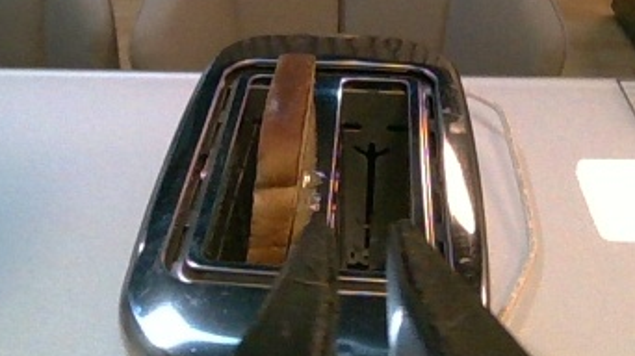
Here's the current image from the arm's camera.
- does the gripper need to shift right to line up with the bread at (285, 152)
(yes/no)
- no
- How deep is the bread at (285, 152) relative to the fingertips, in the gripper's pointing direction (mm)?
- 190 millimeters
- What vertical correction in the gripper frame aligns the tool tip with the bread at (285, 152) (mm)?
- 123 millimeters down
